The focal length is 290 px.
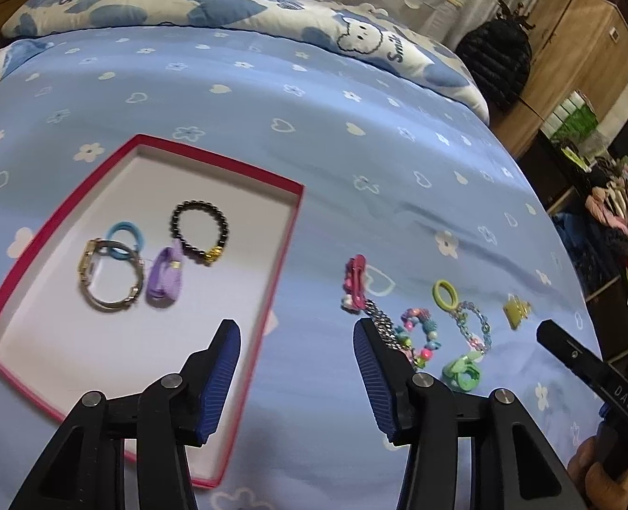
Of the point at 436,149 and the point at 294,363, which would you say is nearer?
the point at 294,363

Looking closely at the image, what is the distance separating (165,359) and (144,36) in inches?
32.55

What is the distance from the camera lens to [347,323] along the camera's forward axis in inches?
9.93

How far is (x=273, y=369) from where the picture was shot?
20.5 centimetres

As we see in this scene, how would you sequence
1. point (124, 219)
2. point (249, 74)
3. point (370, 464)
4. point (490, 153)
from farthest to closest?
1. point (490, 153)
2. point (249, 74)
3. point (124, 219)
4. point (370, 464)

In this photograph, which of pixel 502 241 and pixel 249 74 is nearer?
pixel 502 241

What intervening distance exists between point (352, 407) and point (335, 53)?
3.211ft

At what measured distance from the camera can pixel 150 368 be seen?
0.17m

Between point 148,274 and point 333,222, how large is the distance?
0.661 feet

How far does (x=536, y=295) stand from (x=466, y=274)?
0.626 feet

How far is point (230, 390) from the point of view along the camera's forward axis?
186mm

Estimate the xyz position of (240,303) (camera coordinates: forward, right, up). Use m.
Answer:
(0.229, -0.060, -0.040)

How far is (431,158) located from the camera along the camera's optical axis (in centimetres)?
51.9

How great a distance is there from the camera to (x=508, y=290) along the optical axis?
36.7 cm

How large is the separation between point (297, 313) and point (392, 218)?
19.2 cm

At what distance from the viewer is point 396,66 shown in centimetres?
82.7

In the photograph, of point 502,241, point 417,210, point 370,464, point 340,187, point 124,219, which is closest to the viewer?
point 370,464

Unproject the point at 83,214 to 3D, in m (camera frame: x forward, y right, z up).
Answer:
(0.216, -0.228, 0.040)

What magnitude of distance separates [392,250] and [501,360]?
200mm

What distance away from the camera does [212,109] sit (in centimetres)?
37.8

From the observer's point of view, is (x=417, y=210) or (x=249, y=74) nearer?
(x=417, y=210)

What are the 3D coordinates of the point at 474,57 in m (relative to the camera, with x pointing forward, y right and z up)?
(1.519, 1.239, 1.466)

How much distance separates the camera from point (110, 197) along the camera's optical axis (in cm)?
24.0
